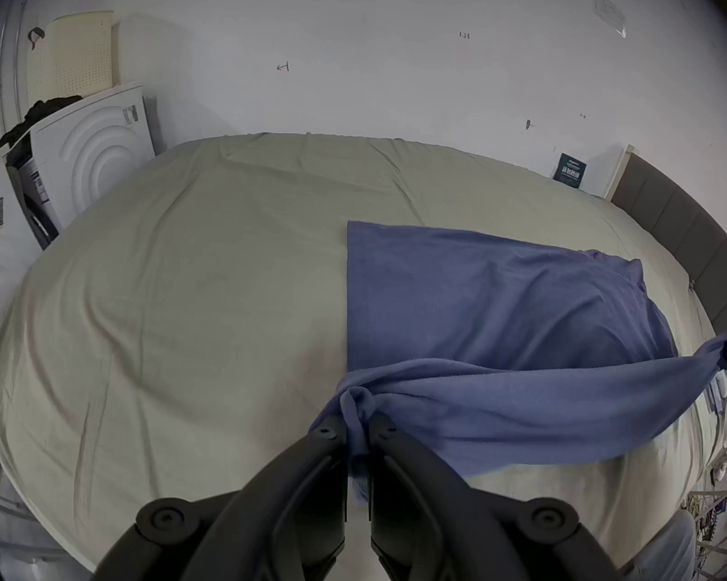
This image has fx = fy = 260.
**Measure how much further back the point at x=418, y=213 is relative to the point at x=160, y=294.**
The point at x=418, y=213 sits 15.7 cm further back.

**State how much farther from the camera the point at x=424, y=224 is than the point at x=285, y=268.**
Around 9.1 cm, I think.

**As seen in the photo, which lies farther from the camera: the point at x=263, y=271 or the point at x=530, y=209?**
The point at x=530, y=209 lies farther out.

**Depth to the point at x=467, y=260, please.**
Close to 32.5 cm.

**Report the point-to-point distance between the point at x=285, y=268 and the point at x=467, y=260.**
Just about 23.2 cm.

